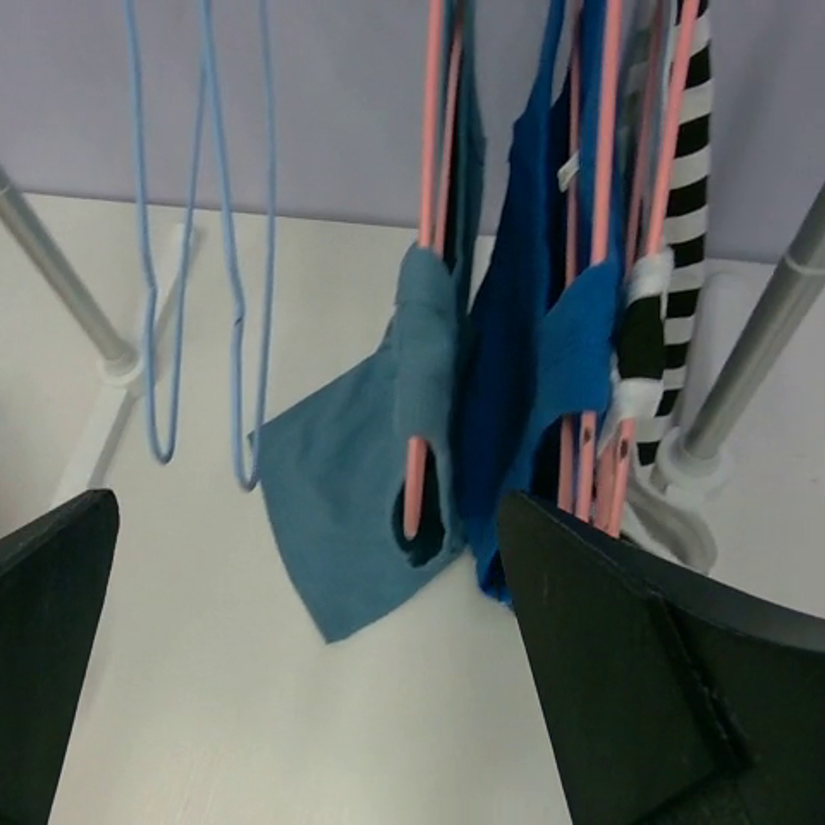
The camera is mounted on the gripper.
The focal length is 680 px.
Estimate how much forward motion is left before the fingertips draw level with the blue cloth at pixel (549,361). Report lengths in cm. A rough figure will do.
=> That'd be 9 cm.
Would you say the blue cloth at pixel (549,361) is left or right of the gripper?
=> The answer is right.
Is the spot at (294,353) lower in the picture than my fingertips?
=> No.
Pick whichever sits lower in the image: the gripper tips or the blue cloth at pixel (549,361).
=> In the image, the gripper tips appear lower than the blue cloth at pixel (549,361).
